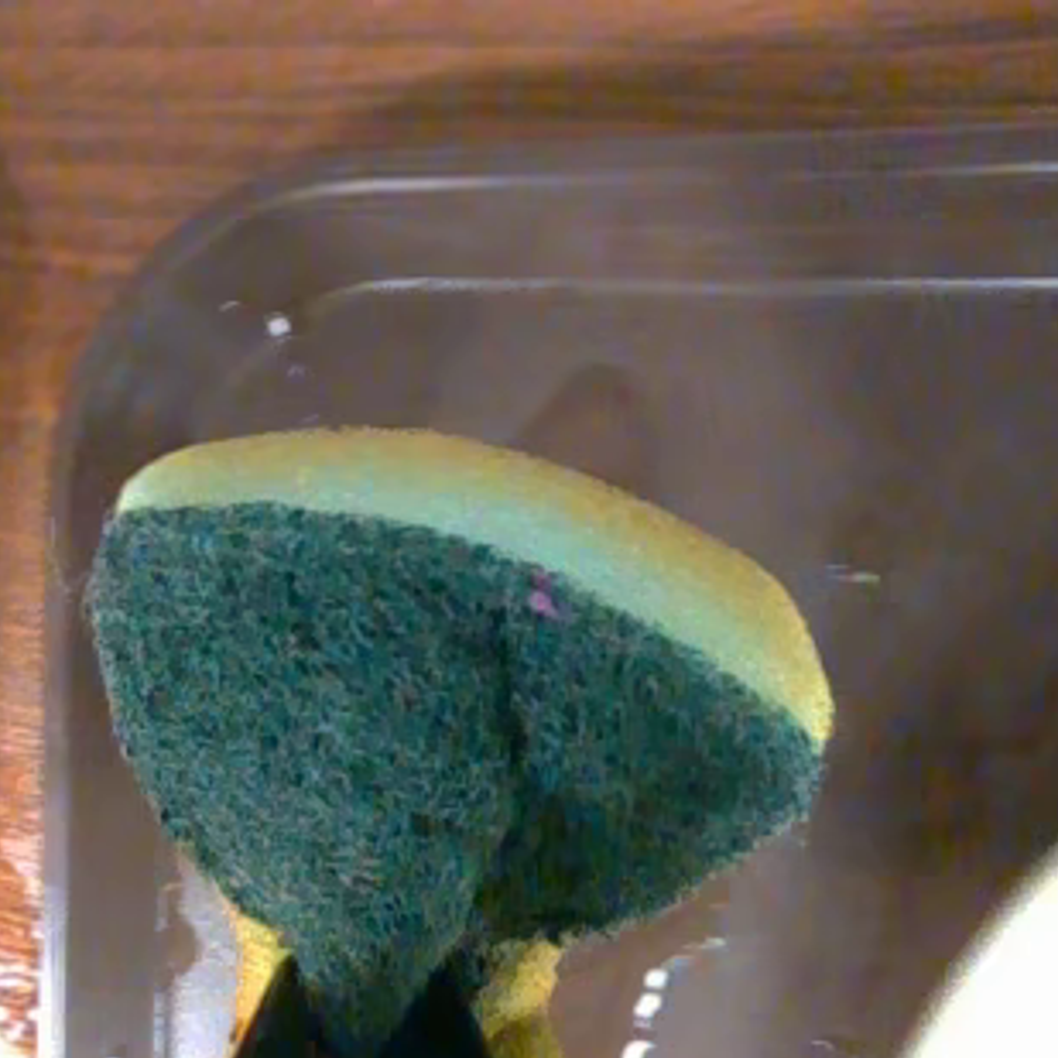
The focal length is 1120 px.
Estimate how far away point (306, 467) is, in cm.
8.0
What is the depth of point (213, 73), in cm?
17.2
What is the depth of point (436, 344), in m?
0.163
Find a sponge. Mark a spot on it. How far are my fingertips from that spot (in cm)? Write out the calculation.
Where the fingertips would meet: at (365, 1012), depth ≈ 9.5 cm
Sponge: at (467, 689), depth ≈ 7.7 cm
Ahead = object depth − fingertip depth = 7.7 − 9.5 = -1.8 cm
Right of the fingertips ≈ 0.7 cm
Down from the fingertips ≈ -2.9 cm
Distance = √(ahead² + right² + down²) = √((-1.8)² + 0.7² + (-2.9)²) = 3.5 cm
